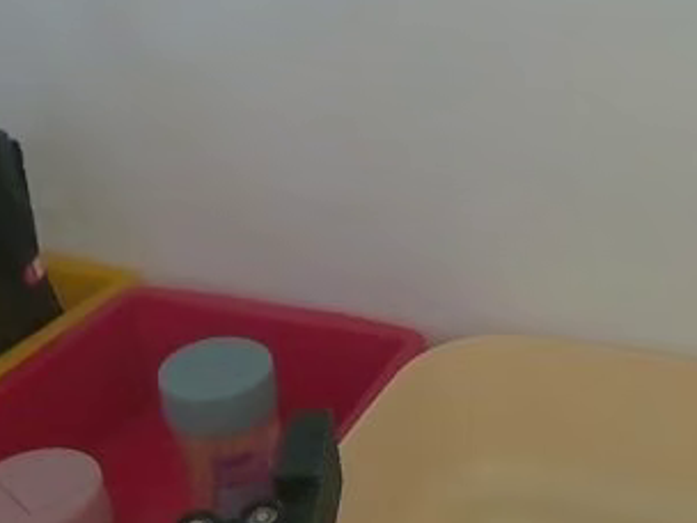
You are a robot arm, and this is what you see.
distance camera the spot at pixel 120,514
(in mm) The spot at pixel 120,514 sits about 447 mm away.
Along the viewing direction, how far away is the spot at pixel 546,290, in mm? The camera is 425 mm from the spot at pixel 546,290.
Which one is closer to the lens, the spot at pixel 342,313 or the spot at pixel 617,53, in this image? The spot at pixel 617,53, I think.
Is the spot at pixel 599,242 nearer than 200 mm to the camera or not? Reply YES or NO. NO
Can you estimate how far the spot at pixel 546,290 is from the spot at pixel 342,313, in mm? It's about 115 mm.
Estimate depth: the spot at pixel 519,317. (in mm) 437 mm or so.
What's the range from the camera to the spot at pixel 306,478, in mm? Close to 160 mm.
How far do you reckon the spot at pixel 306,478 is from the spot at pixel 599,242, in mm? 275 mm
